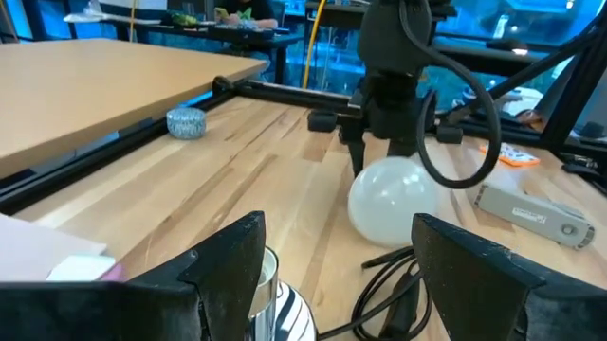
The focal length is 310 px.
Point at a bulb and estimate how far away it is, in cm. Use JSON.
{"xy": [393, 190], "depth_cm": 28.4}
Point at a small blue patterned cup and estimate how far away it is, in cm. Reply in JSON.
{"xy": [186, 118], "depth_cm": 51.3}
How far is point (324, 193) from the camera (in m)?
0.417
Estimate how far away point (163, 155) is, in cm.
46.8
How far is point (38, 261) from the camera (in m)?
0.253
